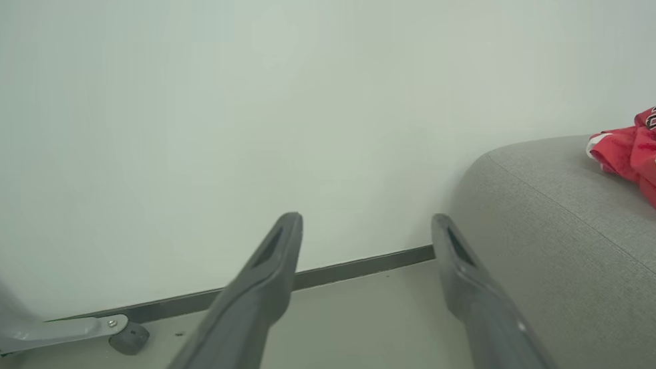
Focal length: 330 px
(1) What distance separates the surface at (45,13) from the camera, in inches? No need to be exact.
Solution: 18 in
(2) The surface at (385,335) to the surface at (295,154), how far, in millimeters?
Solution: 403 mm
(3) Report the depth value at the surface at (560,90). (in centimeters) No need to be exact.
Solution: 67 cm
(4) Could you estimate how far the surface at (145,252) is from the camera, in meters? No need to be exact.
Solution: 0.64 m
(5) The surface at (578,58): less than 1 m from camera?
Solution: yes
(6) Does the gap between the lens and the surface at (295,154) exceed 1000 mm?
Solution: no
